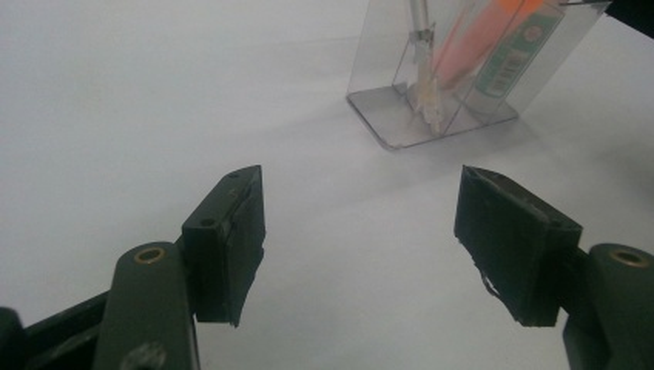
Compare the depth of point <242, 188> and the organizer @ <455, 77>; which is closer to the camera? Point <242, 188>.
Compare the depth of the pen @ <424, 70> and point <306, 295>; which is closer to the camera? Point <306, 295>.
Compare the depth of point <279, 141> and point <159, 181>; which is closer to the camera? Point <159, 181>.
